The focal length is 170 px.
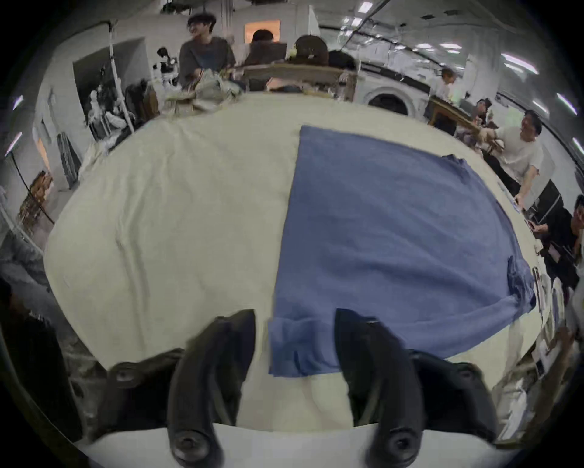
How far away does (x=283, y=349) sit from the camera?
13.1 cm

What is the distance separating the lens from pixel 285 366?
4.83 inches

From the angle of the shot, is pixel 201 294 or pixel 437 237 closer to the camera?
pixel 201 294

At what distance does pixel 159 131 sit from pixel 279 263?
608mm

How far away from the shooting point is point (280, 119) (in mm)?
403

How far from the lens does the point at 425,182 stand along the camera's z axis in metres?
0.268

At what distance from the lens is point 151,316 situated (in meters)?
0.133

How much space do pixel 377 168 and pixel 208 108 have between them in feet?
1.913

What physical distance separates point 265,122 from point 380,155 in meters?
0.296

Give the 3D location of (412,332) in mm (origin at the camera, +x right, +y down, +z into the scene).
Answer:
(124, 101, 132)

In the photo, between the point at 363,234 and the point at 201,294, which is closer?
the point at 201,294

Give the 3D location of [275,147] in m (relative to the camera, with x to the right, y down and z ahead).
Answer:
(-0.032, -0.163, 0.301)

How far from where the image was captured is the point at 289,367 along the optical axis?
0.122m

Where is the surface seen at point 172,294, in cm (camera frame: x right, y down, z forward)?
(-12.7, 6.4, 14.8)

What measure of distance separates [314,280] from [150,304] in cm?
18.2

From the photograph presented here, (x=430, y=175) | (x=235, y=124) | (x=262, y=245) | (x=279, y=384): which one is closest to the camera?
(x=279, y=384)

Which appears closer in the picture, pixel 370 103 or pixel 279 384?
pixel 279 384

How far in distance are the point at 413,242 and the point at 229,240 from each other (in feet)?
0.741

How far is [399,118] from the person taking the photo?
0.595 meters

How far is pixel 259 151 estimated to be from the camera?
29.2 cm

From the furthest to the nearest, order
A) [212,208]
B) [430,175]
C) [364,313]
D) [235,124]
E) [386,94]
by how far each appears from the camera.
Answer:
[386,94] > [235,124] > [430,175] > [212,208] > [364,313]

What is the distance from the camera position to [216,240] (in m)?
0.186

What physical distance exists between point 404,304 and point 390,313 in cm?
2.0
